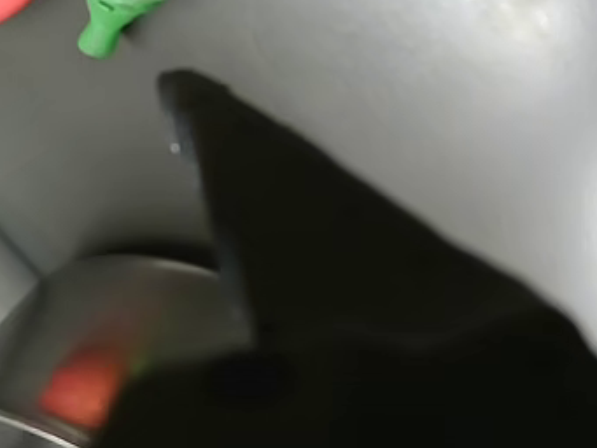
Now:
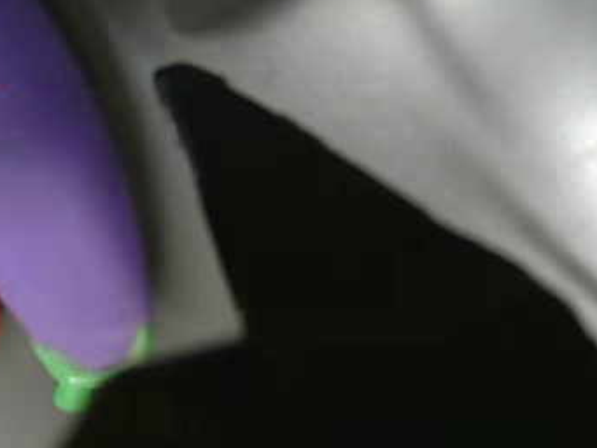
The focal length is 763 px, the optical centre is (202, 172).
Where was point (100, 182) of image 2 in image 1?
out of view
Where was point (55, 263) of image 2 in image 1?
out of view
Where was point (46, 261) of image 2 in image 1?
out of view
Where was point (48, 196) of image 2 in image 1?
out of view
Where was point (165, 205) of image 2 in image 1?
out of view
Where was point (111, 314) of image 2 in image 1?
out of view
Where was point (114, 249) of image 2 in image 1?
out of view
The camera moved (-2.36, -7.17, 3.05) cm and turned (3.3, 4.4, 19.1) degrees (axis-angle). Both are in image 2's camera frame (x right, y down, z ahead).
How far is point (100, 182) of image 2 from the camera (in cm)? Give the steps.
In image 1: out of view, so can't triangulate
Estimated depth ≈ 13.8 cm
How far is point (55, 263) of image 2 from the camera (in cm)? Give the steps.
In image 1: out of view, so can't triangulate
Estimated depth ≈ 14.1 cm
